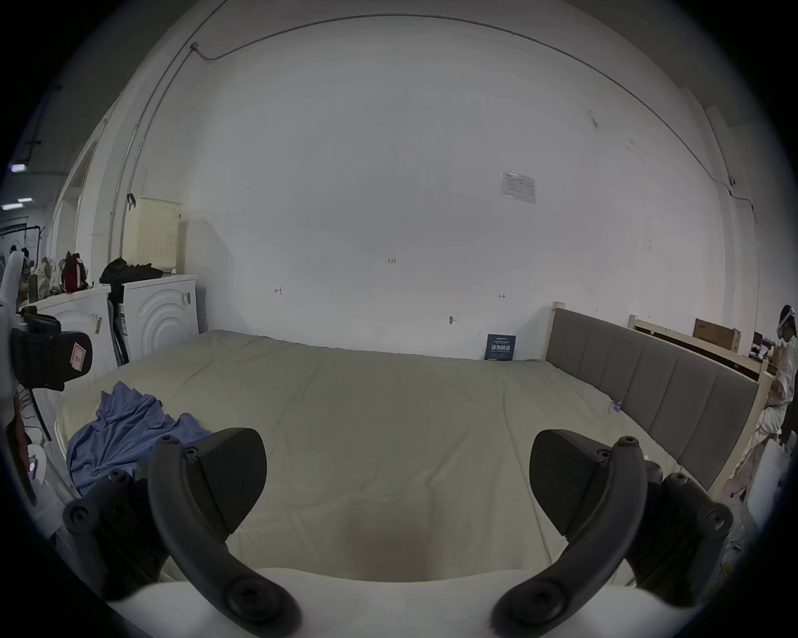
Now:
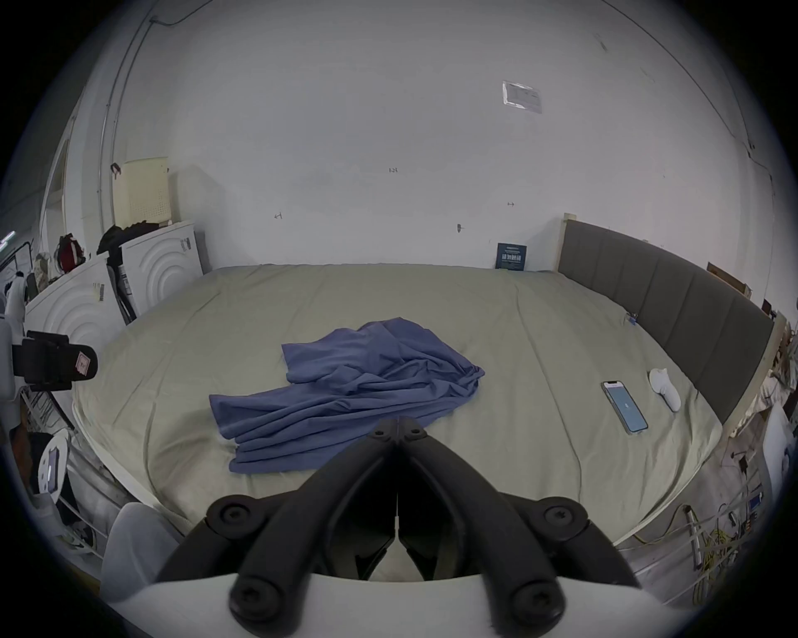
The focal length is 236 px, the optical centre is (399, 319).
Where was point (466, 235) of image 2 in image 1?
[457, 326]
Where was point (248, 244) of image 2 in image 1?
[246, 311]
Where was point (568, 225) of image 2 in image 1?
[556, 313]
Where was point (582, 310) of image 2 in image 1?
[567, 403]
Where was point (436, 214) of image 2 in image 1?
[429, 306]
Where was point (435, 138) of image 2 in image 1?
[433, 231]
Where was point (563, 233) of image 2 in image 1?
[551, 322]
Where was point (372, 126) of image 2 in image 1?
[375, 214]
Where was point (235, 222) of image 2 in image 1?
[236, 287]
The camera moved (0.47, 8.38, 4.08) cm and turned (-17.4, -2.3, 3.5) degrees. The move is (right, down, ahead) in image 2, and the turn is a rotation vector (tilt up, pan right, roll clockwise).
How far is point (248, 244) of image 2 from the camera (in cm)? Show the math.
Same point in image 1: (246, 311)
Lens distortion: too large to triangulate
Depth ~ 118.9 cm
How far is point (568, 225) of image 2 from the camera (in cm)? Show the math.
Same point in image 1: (556, 313)
Lens distortion: too large to triangulate
Depth ~ 94.9 cm
